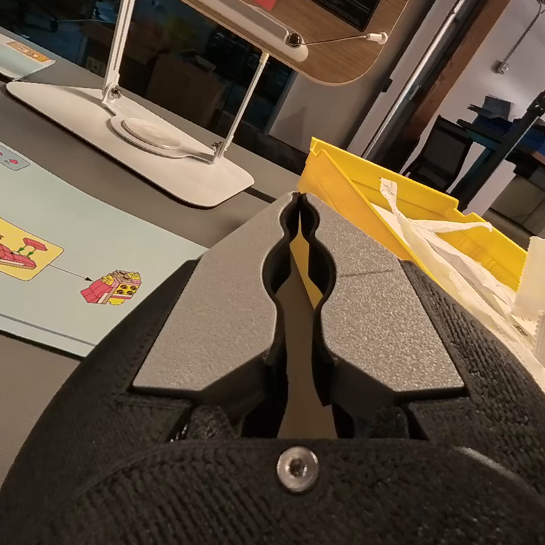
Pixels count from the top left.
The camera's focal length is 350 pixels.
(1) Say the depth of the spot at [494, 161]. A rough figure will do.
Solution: approximately 62 cm
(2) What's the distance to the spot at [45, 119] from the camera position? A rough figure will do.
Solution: approximately 32 cm
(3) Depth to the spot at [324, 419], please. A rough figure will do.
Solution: approximately 21 cm
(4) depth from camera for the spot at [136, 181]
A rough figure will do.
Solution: approximately 31 cm
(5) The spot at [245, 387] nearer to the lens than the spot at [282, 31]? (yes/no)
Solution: yes
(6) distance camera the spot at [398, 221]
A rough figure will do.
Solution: approximately 27 cm
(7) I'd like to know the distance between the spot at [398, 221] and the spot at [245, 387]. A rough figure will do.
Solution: approximately 24 cm
